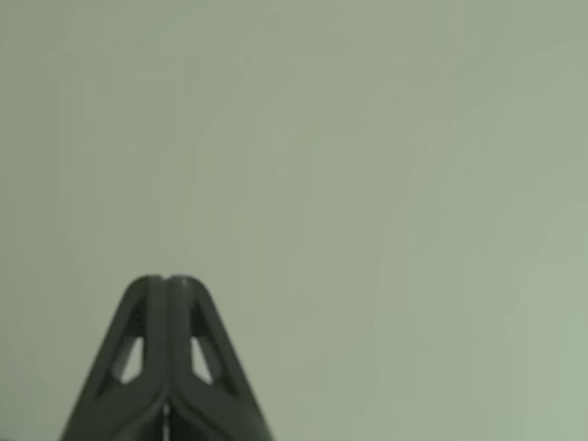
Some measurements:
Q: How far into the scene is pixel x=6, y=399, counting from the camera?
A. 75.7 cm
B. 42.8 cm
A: A
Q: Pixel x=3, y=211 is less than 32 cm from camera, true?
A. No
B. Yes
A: A
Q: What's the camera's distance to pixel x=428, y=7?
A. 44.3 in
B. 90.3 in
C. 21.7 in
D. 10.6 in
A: C
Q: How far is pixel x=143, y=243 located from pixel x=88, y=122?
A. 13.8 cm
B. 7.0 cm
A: A
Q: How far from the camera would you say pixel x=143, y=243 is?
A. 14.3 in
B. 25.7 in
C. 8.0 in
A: B
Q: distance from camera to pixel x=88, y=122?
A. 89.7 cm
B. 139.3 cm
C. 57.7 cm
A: C
